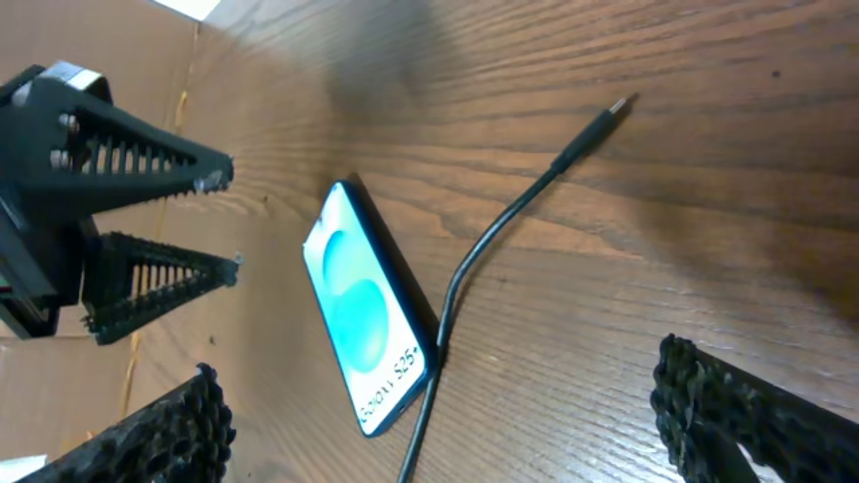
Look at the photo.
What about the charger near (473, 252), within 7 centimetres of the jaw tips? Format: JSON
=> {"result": false}
